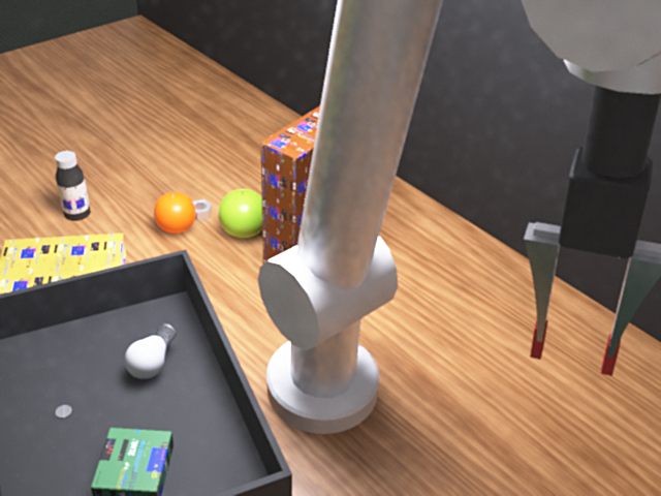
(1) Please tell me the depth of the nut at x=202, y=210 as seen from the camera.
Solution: 1273 mm
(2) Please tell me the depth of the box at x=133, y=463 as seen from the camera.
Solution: 881 mm
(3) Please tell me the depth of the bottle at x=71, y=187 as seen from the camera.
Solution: 1224 mm
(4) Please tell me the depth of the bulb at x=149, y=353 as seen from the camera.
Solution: 985 mm
